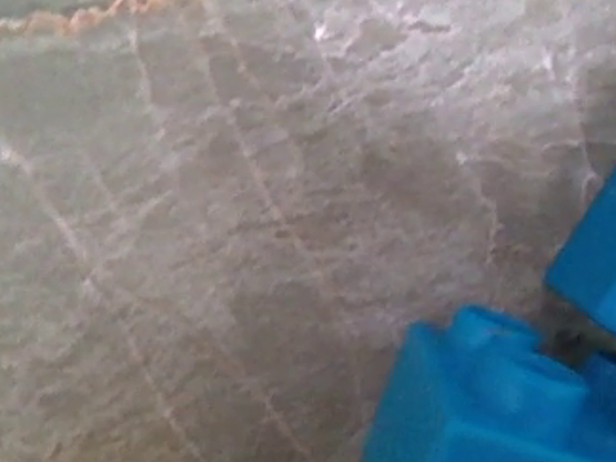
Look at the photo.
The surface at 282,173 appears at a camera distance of 0.09m.
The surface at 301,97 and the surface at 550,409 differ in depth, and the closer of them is the surface at 550,409.
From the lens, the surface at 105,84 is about 0.08m away.
